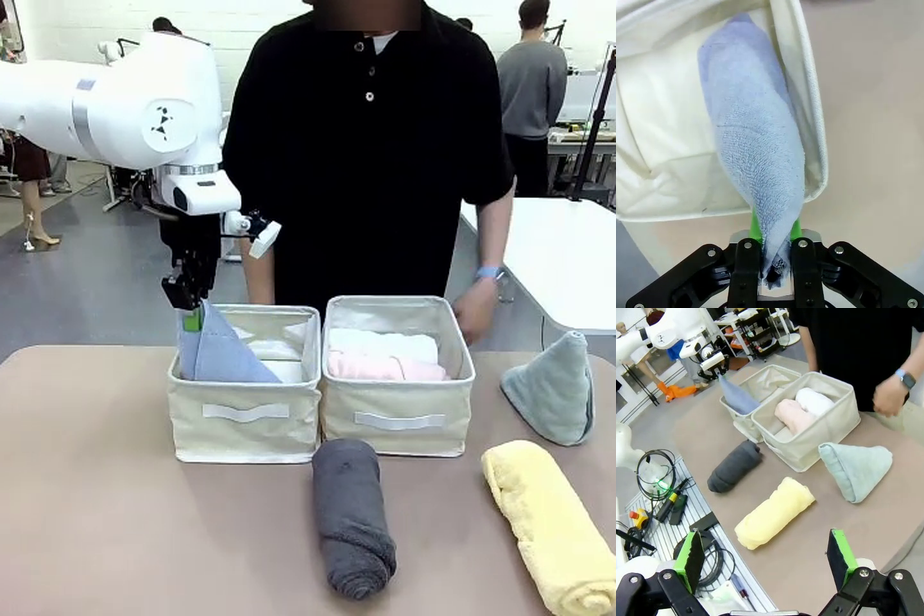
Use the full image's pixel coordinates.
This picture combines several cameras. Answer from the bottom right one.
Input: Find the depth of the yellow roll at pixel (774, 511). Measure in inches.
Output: Close to 22.8 inches.
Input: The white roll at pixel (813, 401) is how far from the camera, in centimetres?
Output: Estimated at 73.1 centimetres.
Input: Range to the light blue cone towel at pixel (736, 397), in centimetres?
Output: 84.1 centimetres, roughly.
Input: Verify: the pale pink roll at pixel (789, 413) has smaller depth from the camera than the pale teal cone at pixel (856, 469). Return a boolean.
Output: false
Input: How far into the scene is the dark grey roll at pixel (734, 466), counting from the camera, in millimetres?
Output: Looks like 742 millimetres.
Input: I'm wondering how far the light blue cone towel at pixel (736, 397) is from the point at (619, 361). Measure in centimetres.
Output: My estimate is 46.5 centimetres.
